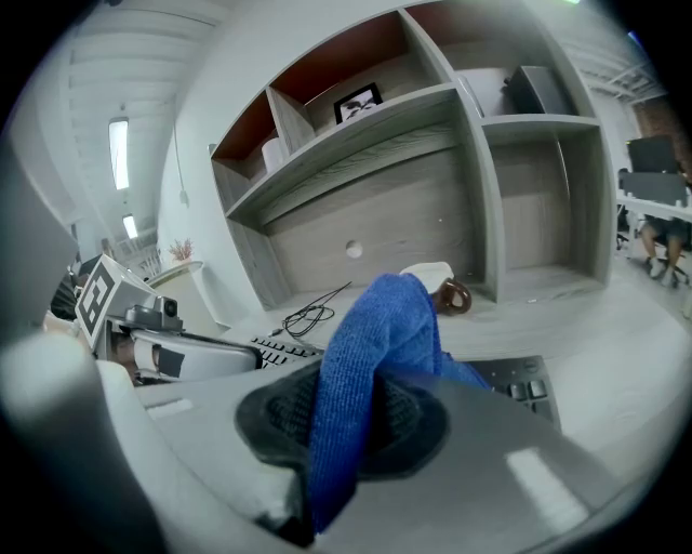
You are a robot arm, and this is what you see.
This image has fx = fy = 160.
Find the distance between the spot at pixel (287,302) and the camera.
around 0.546 m
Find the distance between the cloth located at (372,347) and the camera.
around 0.078 m
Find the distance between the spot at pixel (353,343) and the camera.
around 0.079 m
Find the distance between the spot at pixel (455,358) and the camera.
around 0.162 m
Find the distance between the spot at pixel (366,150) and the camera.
around 0.308 m
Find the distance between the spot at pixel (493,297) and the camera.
around 0.227 m
